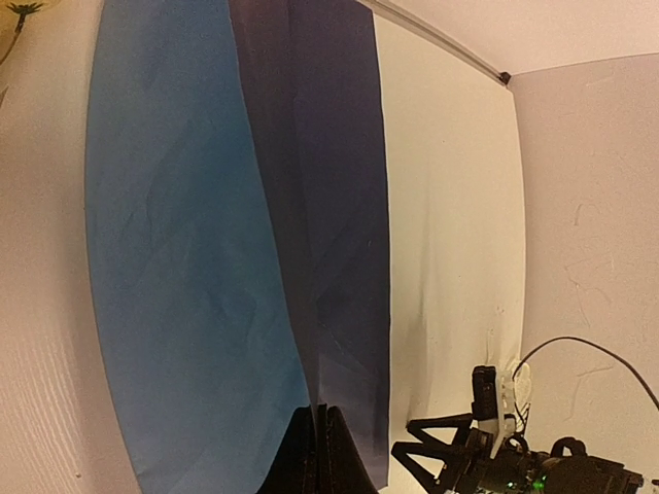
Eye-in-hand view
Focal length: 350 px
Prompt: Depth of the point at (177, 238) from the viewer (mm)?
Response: It's 207 millimetres away.

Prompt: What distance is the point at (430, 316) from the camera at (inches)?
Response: The point at (430, 316) sits about 16 inches away.

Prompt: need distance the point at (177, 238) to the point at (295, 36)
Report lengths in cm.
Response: It comes to 18 centimetres.

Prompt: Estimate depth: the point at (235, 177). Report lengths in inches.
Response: I'd say 9 inches.

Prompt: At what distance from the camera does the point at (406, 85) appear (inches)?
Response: It's 14 inches away.

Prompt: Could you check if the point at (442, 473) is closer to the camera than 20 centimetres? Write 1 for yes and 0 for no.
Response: 0

